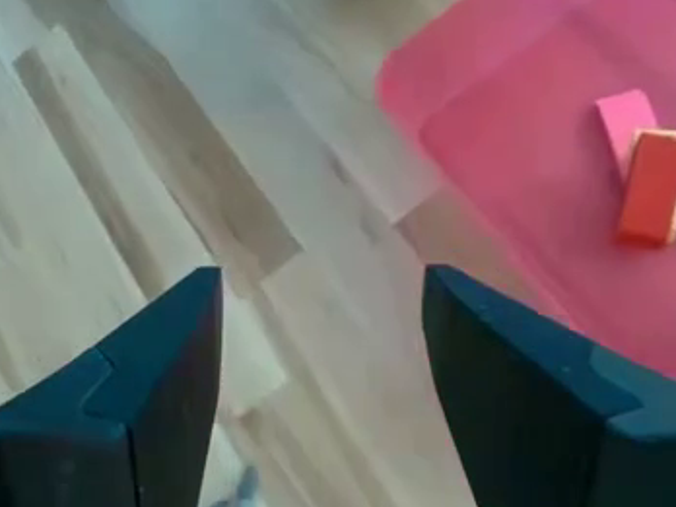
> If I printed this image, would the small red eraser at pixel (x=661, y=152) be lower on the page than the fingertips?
No.
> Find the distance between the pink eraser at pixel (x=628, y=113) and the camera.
About 29.9 centimetres from the camera.
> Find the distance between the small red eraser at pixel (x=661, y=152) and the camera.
About 27.0 centimetres from the camera.
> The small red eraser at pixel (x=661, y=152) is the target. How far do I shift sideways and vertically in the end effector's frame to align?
It's 15.7 centimetres to the right and 2.6 centimetres down.
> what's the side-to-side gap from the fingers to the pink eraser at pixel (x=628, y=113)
That's 15.9 centimetres to the right.
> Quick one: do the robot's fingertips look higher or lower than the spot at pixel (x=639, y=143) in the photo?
In the photo, the robot's fingertips appear lower than the spot at pixel (x=639, y=143).
